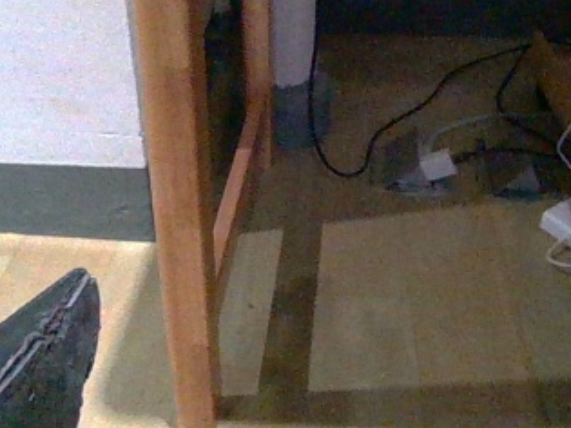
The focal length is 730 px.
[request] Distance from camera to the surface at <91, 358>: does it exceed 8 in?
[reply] Nope.
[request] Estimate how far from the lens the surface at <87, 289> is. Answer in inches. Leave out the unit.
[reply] 3.9
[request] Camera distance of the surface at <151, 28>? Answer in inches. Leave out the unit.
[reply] 18.0
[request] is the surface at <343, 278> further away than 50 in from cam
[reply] Nope.
